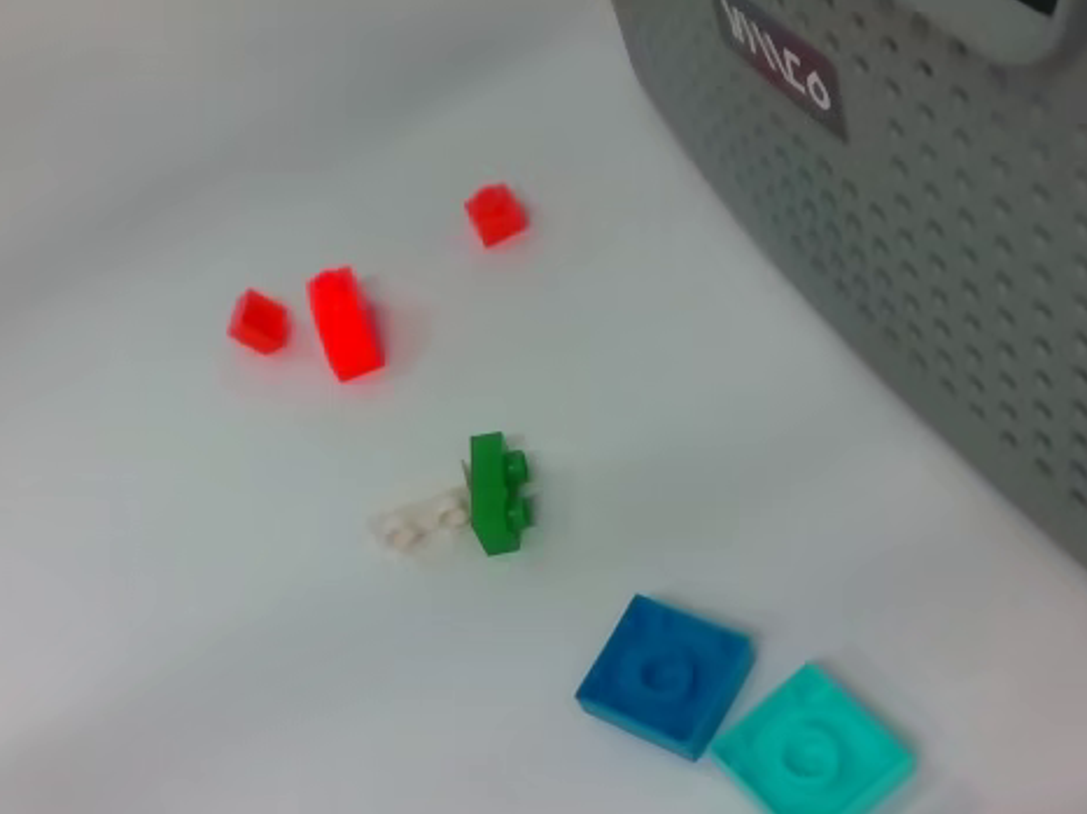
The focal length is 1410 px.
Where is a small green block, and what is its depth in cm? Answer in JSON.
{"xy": [500, 509], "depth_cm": 37.7}
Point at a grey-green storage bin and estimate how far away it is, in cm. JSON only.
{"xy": [920, 141], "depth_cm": 27.1}
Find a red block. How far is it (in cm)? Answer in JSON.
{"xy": [344, 323], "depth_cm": 44.2}
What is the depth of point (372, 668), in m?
0.381
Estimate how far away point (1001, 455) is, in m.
0.322
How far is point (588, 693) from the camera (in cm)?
34.0
